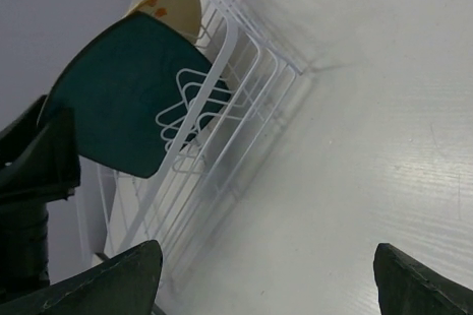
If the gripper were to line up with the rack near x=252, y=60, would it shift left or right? left
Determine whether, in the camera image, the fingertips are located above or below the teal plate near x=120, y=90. below
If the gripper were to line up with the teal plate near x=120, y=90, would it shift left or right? left
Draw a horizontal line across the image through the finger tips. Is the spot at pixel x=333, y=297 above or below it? below
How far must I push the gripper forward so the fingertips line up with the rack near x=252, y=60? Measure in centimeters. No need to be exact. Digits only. 38
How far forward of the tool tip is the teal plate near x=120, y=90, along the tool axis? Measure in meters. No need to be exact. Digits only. 0.28
